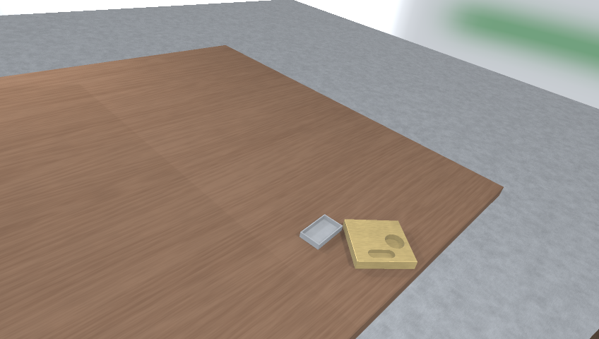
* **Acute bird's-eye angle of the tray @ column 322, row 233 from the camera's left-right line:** 50°
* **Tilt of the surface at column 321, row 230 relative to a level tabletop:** 0°
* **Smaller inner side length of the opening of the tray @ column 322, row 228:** 4.1 cm
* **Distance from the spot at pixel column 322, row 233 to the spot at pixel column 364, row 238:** 8.0 cm
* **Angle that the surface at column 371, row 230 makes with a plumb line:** 90°
